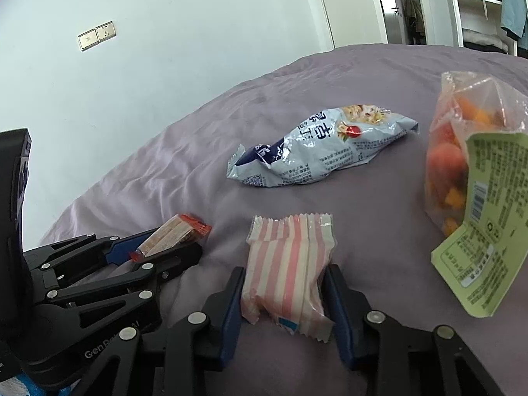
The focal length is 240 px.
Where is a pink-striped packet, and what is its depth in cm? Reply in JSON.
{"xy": [287, 273], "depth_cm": 9.7}
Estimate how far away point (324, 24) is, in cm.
155.0
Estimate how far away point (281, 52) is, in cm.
139.4
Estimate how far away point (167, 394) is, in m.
0.039
